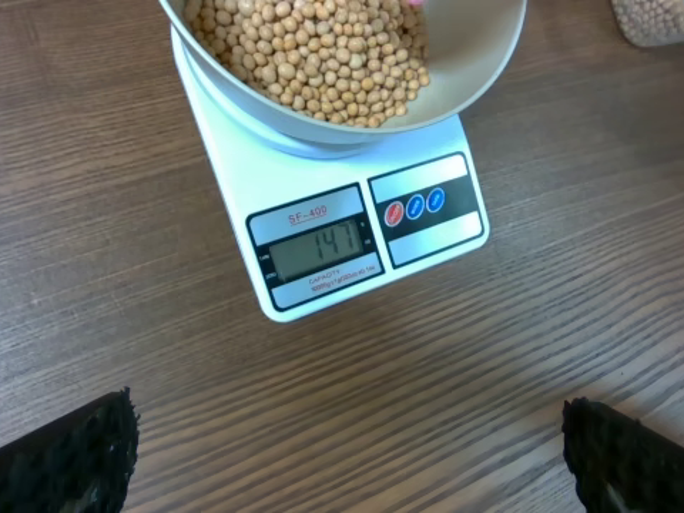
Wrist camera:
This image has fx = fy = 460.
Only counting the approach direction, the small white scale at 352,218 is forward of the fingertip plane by 17.6 cm.
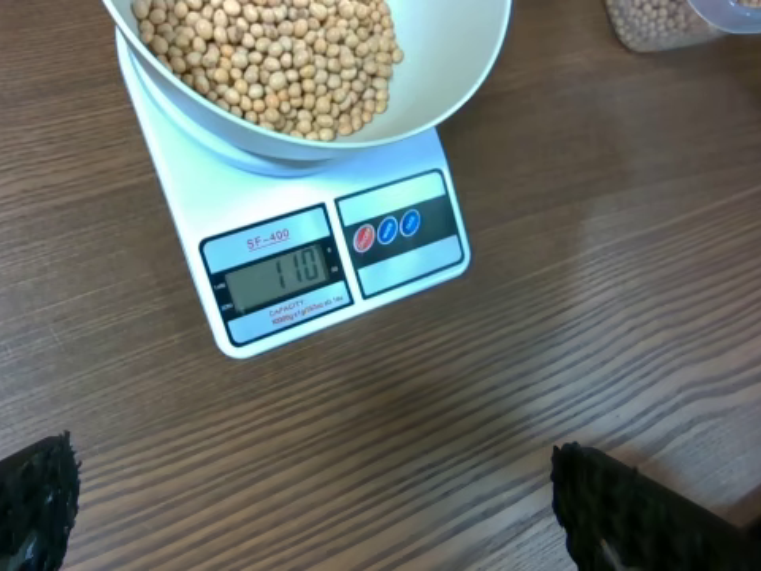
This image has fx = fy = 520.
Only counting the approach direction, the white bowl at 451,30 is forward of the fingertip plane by 19.1 cm.
